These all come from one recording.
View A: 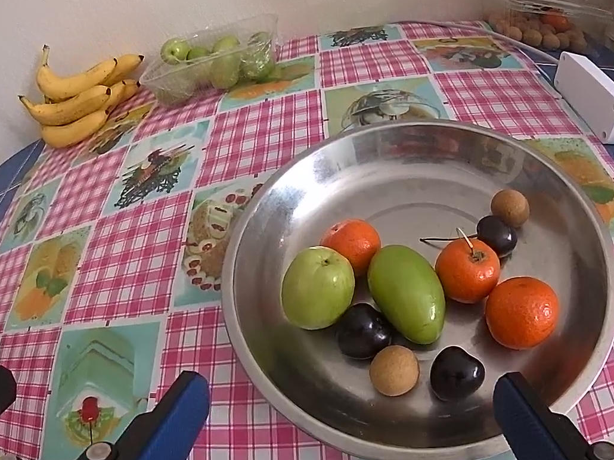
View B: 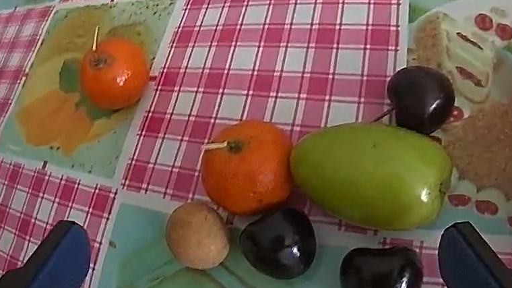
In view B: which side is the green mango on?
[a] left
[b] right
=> b
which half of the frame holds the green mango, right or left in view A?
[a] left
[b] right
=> b
